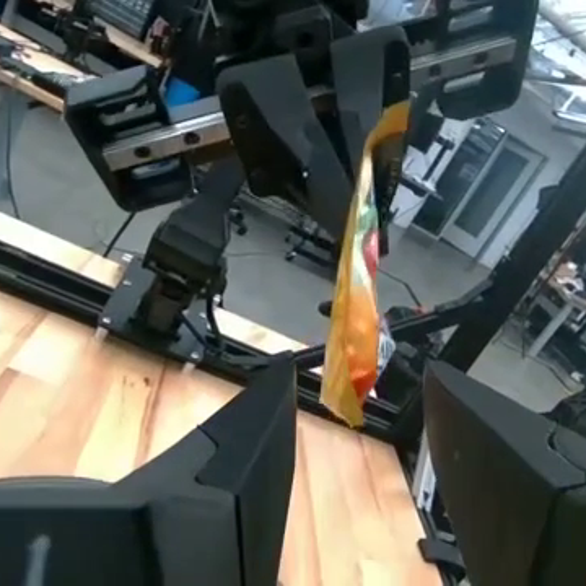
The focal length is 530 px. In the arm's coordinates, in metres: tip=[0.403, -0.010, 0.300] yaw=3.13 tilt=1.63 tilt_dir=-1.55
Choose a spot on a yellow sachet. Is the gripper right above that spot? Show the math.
Yellow sachet: pixel (357, 279)
Going straight down, the gripper lands at: (363, 389)
Error right in the picture ≈ -0.012 m
Error up in the picture ≈ 0.008 m
Picture right, in the arm's axes = (cos(yaw), sin(yaw)) = (cos(3.13), sin(3.13)) = (-1.000, 0.012)
Picture up, in the arm's axes = (-sin(yaw), cos(yaw)) = (-0.012, -1.000)
Move = error right × picture right + error up × picture up = -0.012 × (-1.000, 0.012) + 0.008 × (-0.012, -1.000) = (0.012, -0.008) m
Target = tip + move = (0.403, -0.010) + (0.012, -0.008) = (0.415, -0.018) m
Distance to move = √(0.012² + (-0.008)²) = 0.014 m
Lined up (within 0.02 m)? 0.014 < 0.02, so yes
